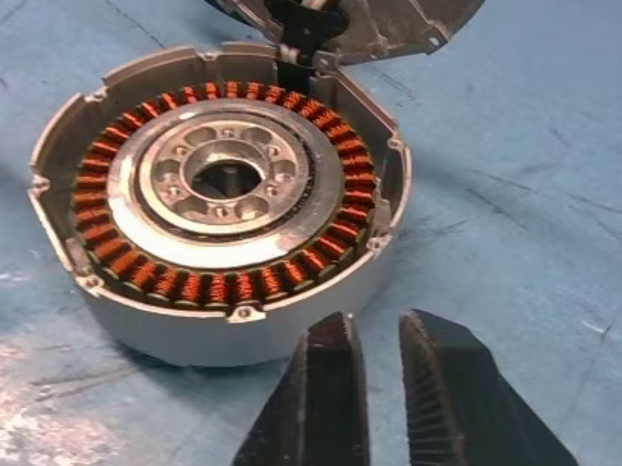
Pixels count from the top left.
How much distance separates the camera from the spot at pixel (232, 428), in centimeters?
I'd say 13.7 cm.
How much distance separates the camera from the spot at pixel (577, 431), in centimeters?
I'd say 13.8 cm.
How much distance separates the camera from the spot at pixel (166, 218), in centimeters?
I'd say 13.9 cm.
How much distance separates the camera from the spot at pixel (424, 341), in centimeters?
I'd say 8.4 cm.
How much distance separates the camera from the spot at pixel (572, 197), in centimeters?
I'd say 18.2 cm.
